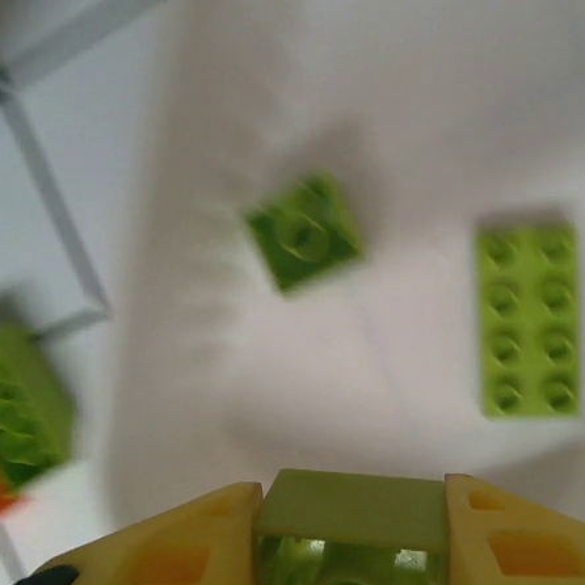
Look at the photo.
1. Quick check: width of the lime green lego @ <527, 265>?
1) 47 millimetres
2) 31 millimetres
2) 31 millimetres
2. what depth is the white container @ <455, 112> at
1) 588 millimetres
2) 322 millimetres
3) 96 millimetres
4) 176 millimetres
4) 176 millimetres
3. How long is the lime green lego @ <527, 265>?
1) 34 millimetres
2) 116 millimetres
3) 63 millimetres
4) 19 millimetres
3) 63 millimetres
